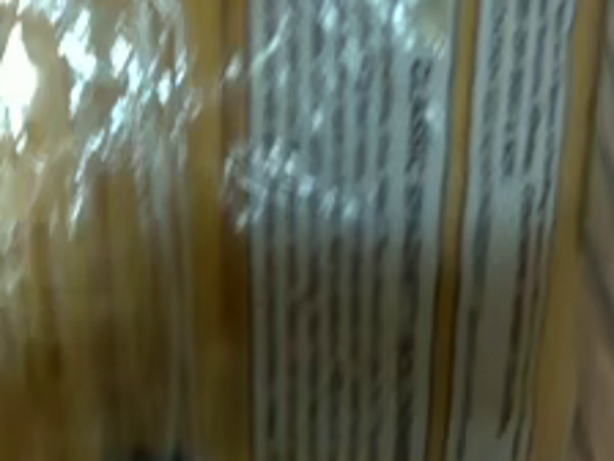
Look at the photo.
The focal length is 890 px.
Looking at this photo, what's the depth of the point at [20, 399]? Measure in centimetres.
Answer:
I'd say 8.5 cm.
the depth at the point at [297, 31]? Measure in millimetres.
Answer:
Somewhere near 77 mm.
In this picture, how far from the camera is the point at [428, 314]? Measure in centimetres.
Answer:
I'd estimate 8.8 cm.
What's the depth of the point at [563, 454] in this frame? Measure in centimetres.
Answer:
Roughly 13.5 cm.
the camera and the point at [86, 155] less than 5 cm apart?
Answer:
No.
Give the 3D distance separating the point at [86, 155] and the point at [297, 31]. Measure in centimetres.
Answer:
It comes to 2.2 cm.
